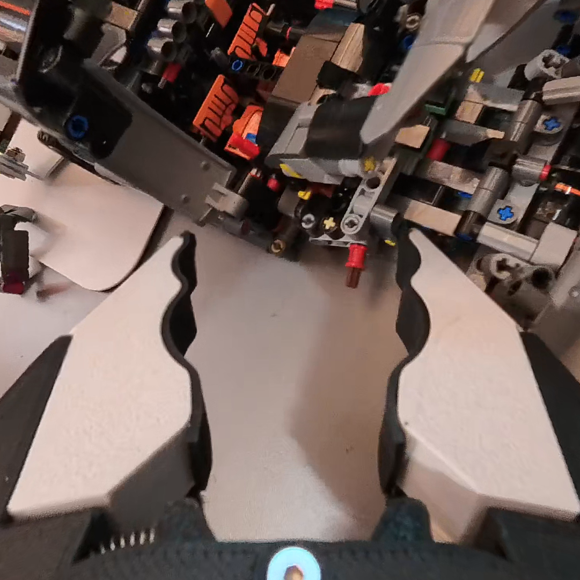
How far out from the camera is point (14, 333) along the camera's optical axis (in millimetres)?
262

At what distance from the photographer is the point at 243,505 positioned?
0.561 ft

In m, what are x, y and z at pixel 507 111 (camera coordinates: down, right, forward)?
(-0.059, 0.073, 0.140)

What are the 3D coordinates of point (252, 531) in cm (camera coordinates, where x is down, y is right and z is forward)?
(9.2, -1.4, 16.7)

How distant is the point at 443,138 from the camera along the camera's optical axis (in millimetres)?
145

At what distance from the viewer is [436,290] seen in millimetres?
101

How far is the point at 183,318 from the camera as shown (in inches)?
4.06

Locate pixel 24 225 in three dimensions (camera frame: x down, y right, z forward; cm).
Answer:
(-4.1, -16.7, 27.7)

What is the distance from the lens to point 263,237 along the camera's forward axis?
0.554 feet

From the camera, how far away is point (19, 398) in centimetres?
7.7

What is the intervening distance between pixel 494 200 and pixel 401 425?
0.310 feet

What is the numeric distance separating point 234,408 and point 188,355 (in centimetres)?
3.5

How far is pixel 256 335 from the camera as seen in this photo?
18.6cm

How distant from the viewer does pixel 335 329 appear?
0.170 metres
